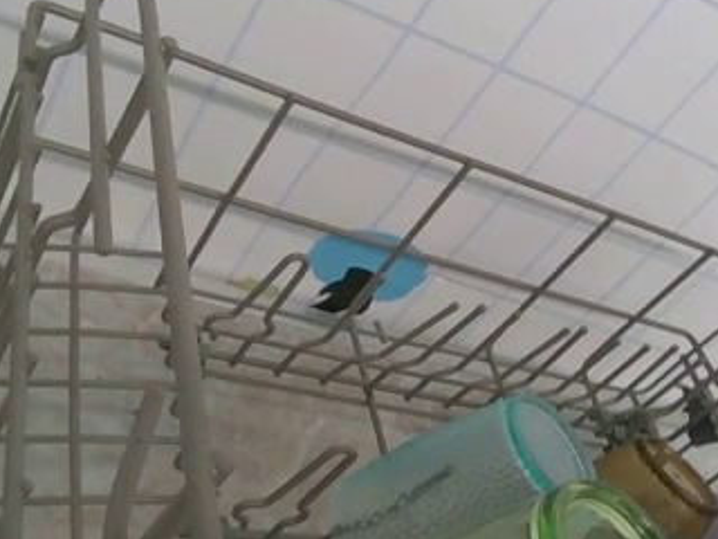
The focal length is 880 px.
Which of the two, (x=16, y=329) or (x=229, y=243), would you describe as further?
(x=229, y=243)

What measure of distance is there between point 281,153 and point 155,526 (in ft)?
1.28

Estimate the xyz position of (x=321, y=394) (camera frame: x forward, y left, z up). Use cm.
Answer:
(52.8, 2.3, -7.5)

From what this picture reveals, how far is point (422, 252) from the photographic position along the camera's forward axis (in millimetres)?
605

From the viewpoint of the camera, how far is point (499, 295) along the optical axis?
64.7 centimetres

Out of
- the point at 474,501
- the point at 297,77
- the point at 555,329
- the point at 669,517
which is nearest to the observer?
the point at 474,501

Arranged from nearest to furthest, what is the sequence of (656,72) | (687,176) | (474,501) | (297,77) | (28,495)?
(474,501), (28,495), (297,77), (656,72), (687,176)

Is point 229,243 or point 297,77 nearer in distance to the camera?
point 297,77

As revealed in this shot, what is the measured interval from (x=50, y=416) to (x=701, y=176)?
1.456ft

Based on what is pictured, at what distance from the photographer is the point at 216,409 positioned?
47.6 cm

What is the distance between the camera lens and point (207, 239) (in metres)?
0.53

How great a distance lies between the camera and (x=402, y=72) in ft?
1.65

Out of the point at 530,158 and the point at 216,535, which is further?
the point at 530,158

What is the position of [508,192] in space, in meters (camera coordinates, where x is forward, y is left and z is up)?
(0.584, -0.096, 0.050)

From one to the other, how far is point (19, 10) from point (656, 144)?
39.1cm

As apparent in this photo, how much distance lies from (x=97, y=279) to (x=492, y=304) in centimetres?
29.3

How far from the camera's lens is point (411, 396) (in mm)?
572

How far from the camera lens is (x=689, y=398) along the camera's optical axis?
0.62 metres

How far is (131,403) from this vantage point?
1.461ft

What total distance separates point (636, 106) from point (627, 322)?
0.619 feet

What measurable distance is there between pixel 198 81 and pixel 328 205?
0.402 ft

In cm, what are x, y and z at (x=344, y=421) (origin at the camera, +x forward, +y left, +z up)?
(52.7, 0.9, -9.1)

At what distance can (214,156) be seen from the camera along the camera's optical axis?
0.52m
